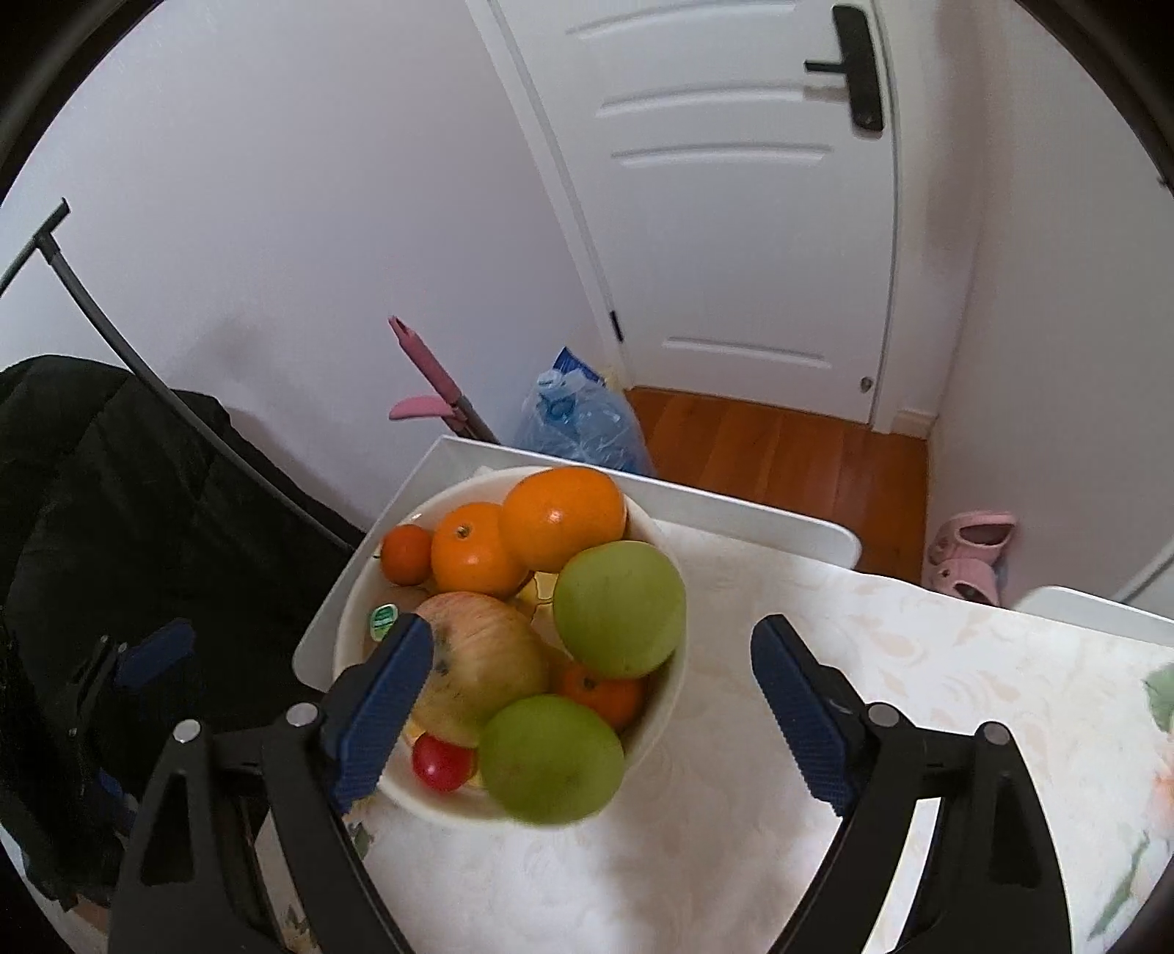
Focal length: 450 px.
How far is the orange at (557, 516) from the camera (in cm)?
20.7
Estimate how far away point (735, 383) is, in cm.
123.4
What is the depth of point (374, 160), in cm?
54.2
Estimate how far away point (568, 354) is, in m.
1.17
